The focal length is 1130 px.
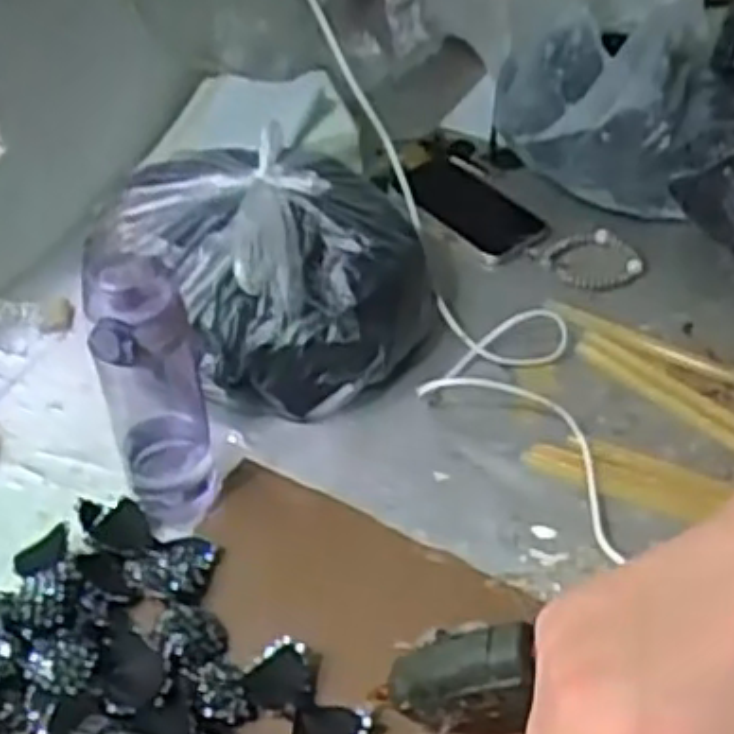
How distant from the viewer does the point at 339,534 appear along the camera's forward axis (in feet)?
2.763

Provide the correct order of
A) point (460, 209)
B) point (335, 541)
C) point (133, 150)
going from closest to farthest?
point (335, 541), point (460, 209), point (133, 150)

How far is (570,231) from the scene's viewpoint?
1080 millimetres

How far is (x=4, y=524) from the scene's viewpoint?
85.2cm

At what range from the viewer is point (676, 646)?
286mm

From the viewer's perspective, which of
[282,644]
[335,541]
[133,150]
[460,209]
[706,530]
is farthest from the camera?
[133,150]

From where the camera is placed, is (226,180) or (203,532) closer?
(203,532)

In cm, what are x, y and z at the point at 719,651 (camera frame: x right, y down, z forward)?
(8.7, 7.0, 28.2)

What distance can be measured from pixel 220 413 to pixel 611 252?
40.1 cm

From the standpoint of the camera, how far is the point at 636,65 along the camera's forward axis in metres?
1.041

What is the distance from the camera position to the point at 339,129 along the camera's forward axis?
3.700ft

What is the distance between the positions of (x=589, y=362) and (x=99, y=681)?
0.479 meters

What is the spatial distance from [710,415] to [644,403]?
0.051m

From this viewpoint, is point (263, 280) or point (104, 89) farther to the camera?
point (104, 89)

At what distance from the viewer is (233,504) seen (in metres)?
0.844

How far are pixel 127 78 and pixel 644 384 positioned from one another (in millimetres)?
611

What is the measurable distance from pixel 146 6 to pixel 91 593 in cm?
66.2

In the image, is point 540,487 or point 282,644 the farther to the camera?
point 540,487

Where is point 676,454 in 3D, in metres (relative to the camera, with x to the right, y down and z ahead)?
(0.237, 0.068, 0.885)

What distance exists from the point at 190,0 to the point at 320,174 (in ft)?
1.061

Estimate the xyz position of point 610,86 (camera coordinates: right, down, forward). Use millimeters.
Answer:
(214, -247, 1031)

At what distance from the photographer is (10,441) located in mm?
918

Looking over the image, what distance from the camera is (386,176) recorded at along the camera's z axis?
43.47 inches
